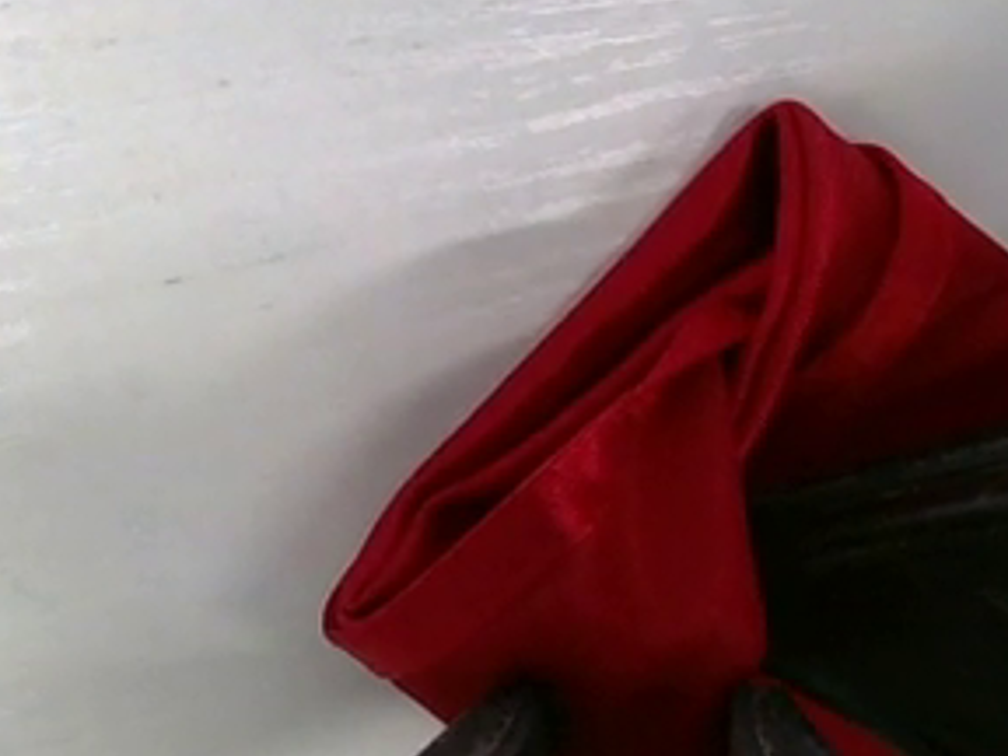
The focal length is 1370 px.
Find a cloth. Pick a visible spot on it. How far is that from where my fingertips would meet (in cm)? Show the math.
Where the fingertips would meet: pixel (638, 708), depth ~ 14.9 cm
Cloth: pixel (810, 320), depth ~ 14.7 cm
Ahead = object depth - fingertip depth = 14.7 - 14.9 = -0.2 cm
Right of the fingertips ~ 1.8 cm
Down from the fingertips ~ -4.2 cm
Total distance = sqrt(ahead**2 + right**2 + down**2) = sqrt((-0.2)**2 + 1.8**2 + (-4.2)**2) = 4.6 cm
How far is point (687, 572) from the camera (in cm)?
14.5
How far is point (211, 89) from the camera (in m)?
0.134
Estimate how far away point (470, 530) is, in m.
0.147
